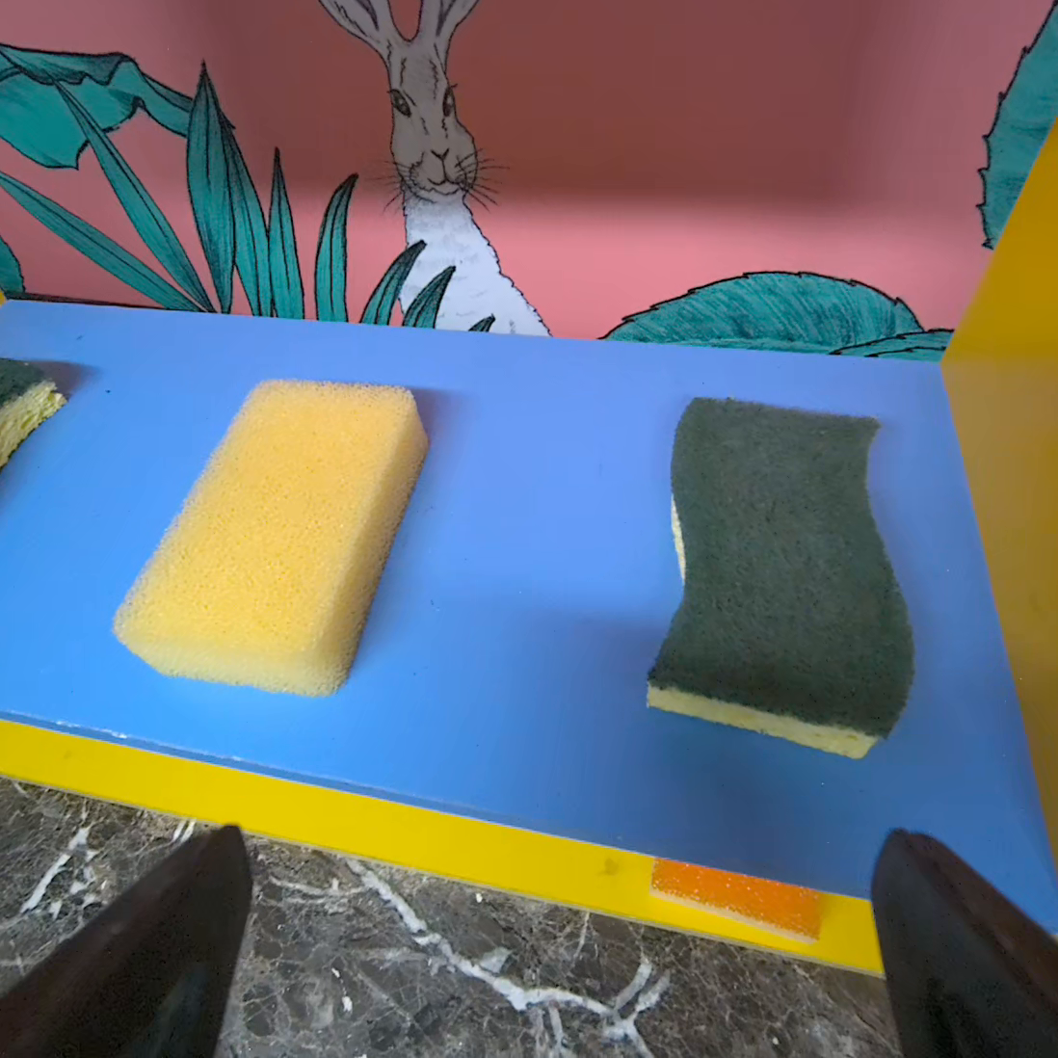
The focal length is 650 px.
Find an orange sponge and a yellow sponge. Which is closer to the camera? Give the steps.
Orange sponge: at (778, 907), depth ≈ 26.6 cm
Yellow sponge: at (245, 606), depth ≈ 20.4 cm
Comparison: 20.4 < 26.6
Closer to the camera: yellow sponge
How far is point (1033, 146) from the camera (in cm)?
37.0
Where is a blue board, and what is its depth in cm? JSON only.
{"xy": [489, 714], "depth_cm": 20.5}
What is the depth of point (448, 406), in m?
0.287
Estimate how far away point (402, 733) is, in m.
0.203
